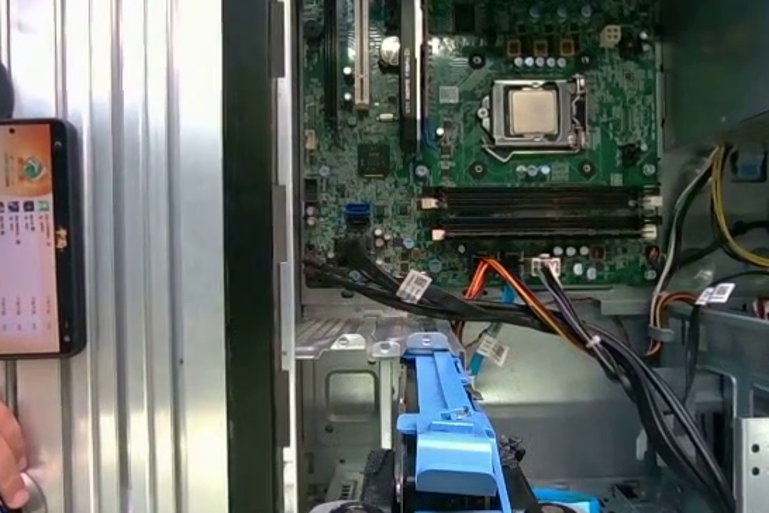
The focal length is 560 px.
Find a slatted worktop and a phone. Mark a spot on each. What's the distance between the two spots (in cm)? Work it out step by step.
Slatted worktop: pixel (141, 193), depth ≈ 39.7 cm
Phone: pixel (20, 237), depth ≈ 38.2 cm
Offset in the image plane ≈ 8.4 cm
Depth offset = 39.7 − 38.2 = 1.5 cm
Distance = √(offset in the image plane² + depth offset²) = √(8.4² + 1.5²) = 8.5 cm
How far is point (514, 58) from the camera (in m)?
0.382
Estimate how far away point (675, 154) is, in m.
0.397
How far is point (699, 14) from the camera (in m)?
0.344
